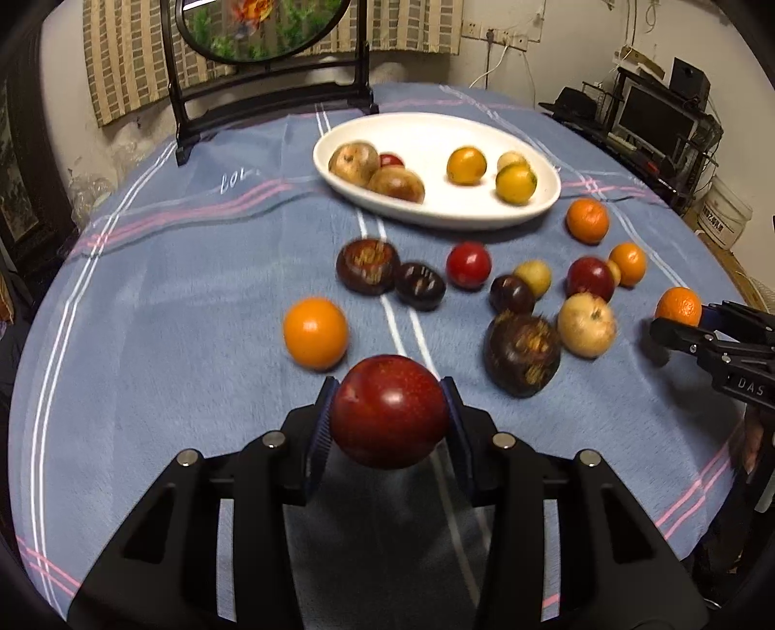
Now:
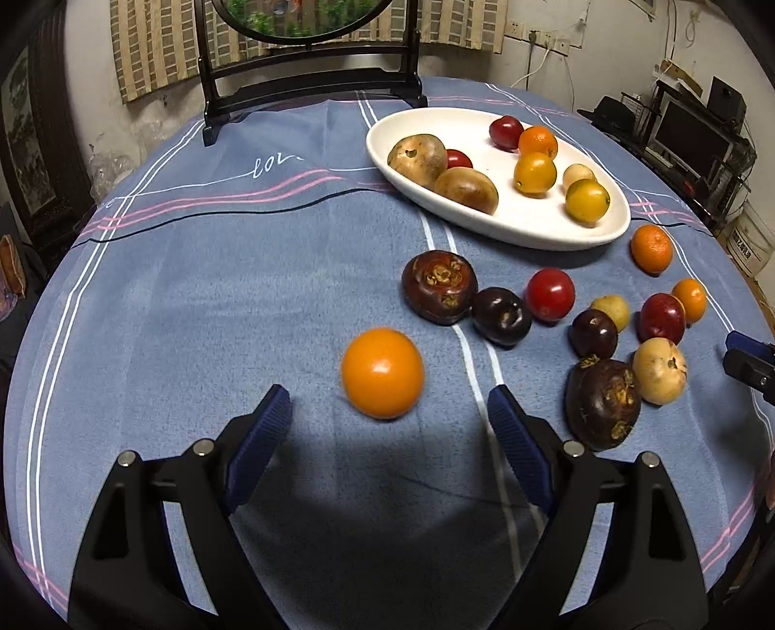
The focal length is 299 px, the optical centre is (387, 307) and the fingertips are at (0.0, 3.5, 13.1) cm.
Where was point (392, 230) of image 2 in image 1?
[333, 226]
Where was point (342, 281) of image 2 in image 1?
[291, 269]
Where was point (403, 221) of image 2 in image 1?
[342, 217]
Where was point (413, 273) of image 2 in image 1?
[344, 257]
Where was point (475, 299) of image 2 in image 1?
[395, 273]
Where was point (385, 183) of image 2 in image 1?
[328, 187]
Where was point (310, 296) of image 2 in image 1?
[265, 283]
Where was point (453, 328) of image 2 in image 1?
[379, 298]
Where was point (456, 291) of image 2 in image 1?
[378, 267]
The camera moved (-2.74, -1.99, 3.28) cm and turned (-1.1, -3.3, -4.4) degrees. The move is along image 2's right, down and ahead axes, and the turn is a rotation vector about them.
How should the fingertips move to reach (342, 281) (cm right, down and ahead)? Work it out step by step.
Match in image 1: (291, 269)
Lens distortion: too large to triangulate
Depth by eye ≈ 17.0 cm
Right of the camera = (x - centre x) * depth / focal length = (342 - 387) * 17.0 / 299 = -2.6 cm
Down from the camera = (y - centre y) * depth / focal length = (281 - 307) * 17.0 / 299 = -1.5 cm
Offset = (right, down, depth) - fingertips = (-2.6, -1.5, 17.0) - (0.0, 3.5, 13.1) = (-2.6, -5.0, 3.9) cm
Would closing now pinch that exact spot? no
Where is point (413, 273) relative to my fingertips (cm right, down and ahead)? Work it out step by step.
Match in image 1: (344, 257)
Lens distortion: small
With the camera's turn undone = (344, 257) rotated by (1.1, 3.3, 4.4) degrees = (365, 249)
Disparity in x = 365 - 413 = -48 px
Pixels from centre = 365 - 387 = -22 px
Depth = (focal length * move right - pixels from centre * move ahead) / disparity = (299 * (-2.74) - (-22) * 3.28) / (-48) = (-819.26 - (-72.16)) / (-48) = -747.1 / (-48) = 15.6 cm
Right of the camera = (x - centre x) * depth / focal length = (413 - 387) * 15.6 / 299 = 1.4 cm
Down from the camera = (y - centre y) * depth / focal length = (273 - 307) * 15.6 / 299 = -1.8 cm
Offset = (right, down, depth) - fingertips = (1.4, -1.8, 15.6) - (0.0, 3.5, 13.1) = (1.4, -5.3, 2.5) cm
Would closing now pinch that exact spot? no
